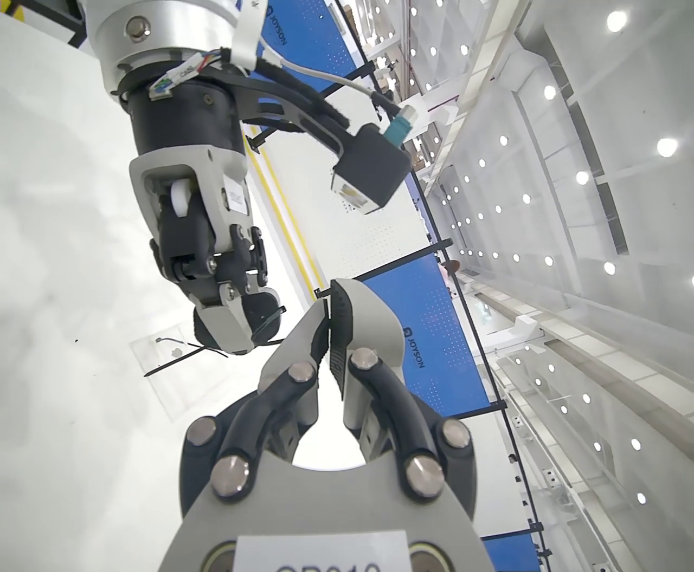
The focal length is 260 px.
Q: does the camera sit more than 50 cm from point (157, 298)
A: no
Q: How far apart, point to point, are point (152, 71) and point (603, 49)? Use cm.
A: 491.9 cm
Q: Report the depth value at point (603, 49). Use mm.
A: 2683 mm
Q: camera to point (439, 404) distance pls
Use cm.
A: 208.9 cm
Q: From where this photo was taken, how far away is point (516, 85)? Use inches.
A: 164.9 in
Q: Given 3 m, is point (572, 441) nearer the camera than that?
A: no
